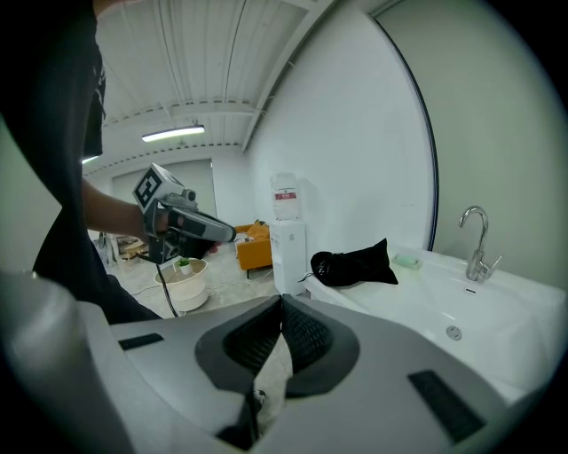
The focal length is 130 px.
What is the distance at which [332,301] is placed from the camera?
34.4 centimetres

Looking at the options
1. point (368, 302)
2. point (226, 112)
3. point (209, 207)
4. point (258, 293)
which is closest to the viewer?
point (368, 302)

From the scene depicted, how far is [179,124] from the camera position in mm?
2019

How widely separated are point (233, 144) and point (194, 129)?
189.8 cm

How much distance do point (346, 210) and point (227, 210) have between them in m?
3.54

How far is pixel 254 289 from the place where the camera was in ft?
5.15

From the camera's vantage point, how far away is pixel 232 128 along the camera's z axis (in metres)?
2.69

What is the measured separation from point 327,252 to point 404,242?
16.90 inches

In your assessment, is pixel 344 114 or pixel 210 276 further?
pixel 210 276

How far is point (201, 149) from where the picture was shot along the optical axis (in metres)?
3.35

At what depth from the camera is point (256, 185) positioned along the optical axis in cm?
322.3

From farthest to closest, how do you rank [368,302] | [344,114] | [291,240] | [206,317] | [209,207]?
[209,207], [291,240], [344,114], [368,302], [206,317]

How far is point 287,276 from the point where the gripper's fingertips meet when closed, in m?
1.31

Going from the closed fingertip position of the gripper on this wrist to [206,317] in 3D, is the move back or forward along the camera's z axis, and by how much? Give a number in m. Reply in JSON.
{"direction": "back", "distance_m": 0.044}

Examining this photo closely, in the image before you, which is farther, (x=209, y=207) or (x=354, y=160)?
(x=209, y=207)

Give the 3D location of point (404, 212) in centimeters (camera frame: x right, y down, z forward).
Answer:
(57.5, -7.0, 51.0)

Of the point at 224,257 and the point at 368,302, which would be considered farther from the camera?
the point at 224,257

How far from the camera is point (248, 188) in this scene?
150.32 inches

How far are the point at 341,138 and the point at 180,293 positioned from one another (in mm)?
1933

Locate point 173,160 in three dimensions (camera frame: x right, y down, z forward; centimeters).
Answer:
(-331.3, -202.3, 313.0)

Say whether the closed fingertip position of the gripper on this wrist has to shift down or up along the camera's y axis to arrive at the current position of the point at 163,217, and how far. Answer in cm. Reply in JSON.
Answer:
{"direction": "up", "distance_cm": 6.7}

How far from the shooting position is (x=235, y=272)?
2.00 metres

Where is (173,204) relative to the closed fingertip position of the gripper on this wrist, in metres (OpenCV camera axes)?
(-0.163, -0.088, 0.066)

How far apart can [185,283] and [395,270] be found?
1.61m

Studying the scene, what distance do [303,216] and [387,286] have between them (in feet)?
3.56

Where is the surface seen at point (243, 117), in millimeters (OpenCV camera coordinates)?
(-843, -2329, 2323)

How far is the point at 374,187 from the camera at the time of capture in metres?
0.64
